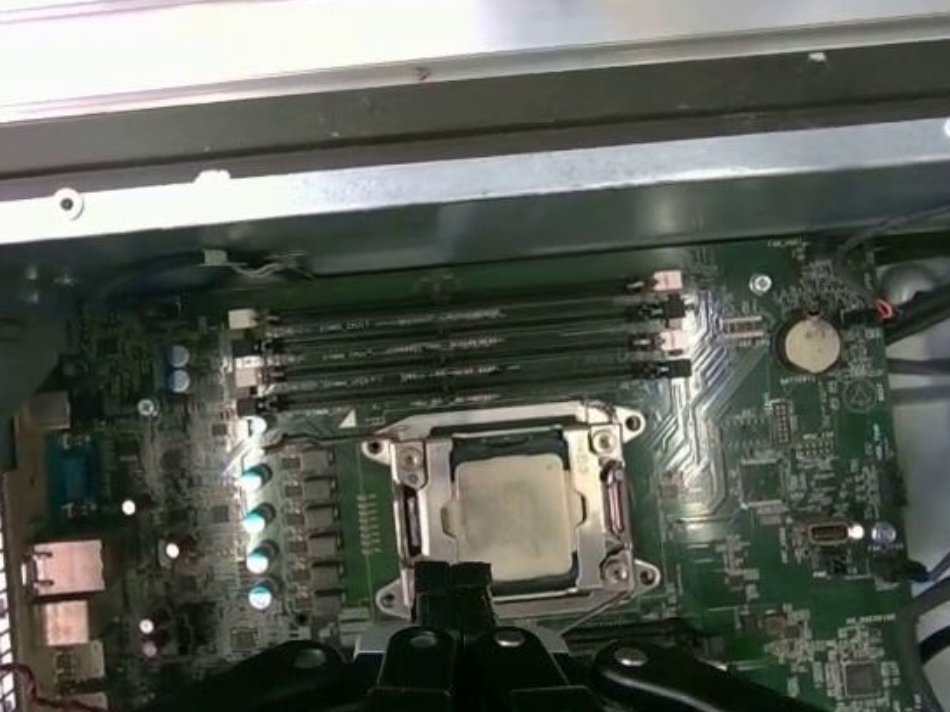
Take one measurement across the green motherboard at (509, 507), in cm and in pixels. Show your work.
Real span ≈ 29.4 cm
Endpoints: (55, 535), (900, 483)
Span in the image = √((900 - 55)² + (535 - 483)²) = 847 px
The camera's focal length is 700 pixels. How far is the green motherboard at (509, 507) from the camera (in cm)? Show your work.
Distance = focal length × real span / span in the image = 700 × 29.4 / 847 = 24.3 cm
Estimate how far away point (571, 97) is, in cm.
10.5
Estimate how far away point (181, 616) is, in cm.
24.9
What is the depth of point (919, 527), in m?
0.263
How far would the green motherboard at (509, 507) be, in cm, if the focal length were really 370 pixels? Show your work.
Distance = focal length × real span / span in the image = 370 × 29.4 / 847 = 12.8 cm
